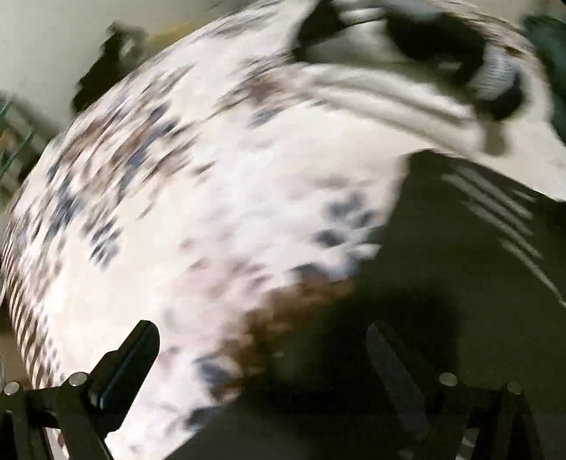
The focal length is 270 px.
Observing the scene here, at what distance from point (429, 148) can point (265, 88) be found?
0.814 ft

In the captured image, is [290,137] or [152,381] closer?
[152,381]

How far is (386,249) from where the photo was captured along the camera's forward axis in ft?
0.688

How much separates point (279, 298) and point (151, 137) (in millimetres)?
313

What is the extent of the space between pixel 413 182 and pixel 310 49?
0.636ft

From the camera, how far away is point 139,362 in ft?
0.260

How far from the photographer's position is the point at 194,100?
0.386 metres

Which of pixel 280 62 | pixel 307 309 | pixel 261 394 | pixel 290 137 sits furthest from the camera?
pixel 280 62

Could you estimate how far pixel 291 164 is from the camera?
0.282 metres

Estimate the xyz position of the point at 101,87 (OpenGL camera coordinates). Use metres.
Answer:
(-0.941, 0.785, -1.035)

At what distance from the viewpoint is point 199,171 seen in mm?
297

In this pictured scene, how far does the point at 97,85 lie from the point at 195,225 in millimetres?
1432

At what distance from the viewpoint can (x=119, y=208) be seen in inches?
11.55

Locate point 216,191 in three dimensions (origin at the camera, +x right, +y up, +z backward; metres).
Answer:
(-0.070, 0.041, -0.277)

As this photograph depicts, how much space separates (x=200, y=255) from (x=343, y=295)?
134mm

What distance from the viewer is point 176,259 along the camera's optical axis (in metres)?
0.245

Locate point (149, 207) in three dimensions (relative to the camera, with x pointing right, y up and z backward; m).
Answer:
(-0.155, 0.028, -0.284)

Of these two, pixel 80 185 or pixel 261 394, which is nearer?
pixel 261 394

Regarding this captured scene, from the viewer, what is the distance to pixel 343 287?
206 mm

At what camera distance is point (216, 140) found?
1.047ft

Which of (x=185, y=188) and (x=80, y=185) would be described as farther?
(x=80, y=185)

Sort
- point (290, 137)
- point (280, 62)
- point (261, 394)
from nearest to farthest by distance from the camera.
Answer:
1. point (261, 394)
2. point (290, 137)
3. point (280, 62)

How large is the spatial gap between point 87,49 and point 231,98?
4.901ft
